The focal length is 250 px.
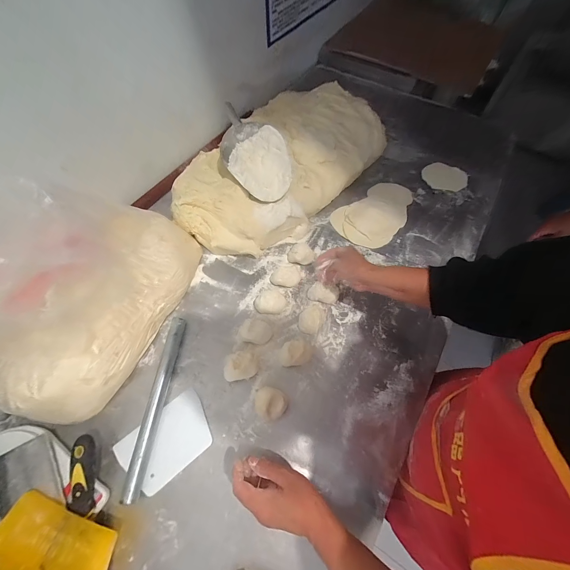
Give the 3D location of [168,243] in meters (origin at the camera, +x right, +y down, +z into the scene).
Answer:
(-0.252, -0.090, 0.551)

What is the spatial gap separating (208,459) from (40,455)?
256 millimetres

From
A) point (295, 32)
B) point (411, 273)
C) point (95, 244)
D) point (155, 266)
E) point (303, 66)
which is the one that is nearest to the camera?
point (411, 273)

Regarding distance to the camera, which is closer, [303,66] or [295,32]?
[295,32]

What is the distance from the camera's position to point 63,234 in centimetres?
42.8

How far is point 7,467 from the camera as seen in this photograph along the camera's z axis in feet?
1.267

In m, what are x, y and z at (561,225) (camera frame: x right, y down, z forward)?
(0.775, -0.167, 0.715)

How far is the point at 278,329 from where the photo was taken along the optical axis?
53.6 centimetres

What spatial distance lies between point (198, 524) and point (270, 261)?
49.5 centimetres

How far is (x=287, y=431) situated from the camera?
44.9 cm

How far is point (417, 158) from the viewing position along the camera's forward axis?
810mm

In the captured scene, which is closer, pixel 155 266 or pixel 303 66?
pixel 155 266

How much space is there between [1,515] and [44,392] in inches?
6.46

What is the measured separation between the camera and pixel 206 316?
547 millimetres

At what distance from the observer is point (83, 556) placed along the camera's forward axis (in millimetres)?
341

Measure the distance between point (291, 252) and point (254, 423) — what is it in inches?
14.24

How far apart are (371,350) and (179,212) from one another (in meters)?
0.531

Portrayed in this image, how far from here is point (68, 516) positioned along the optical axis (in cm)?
35.8

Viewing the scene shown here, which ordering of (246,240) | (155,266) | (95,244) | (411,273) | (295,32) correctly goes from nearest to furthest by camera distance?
(411,273) < (95,244) < (155,266) < (246,240) < (295,32)

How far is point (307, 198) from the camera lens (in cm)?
62.1

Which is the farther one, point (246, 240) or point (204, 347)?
point (246, 240)

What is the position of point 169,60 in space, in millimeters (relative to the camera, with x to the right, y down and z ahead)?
(-359, -696, 791)

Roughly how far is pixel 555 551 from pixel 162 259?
605mm
